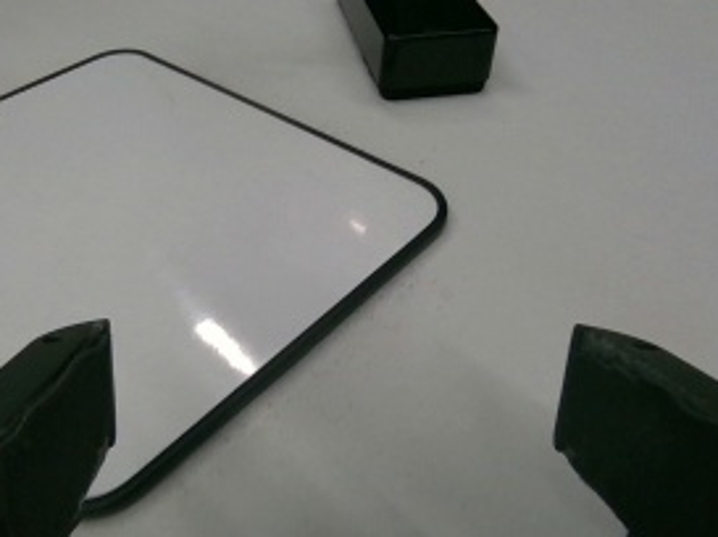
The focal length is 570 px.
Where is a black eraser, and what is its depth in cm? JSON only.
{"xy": [424, 32], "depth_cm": 23.4}
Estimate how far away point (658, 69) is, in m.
0.26
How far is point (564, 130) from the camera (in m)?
0.23
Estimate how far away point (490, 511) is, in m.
0.13
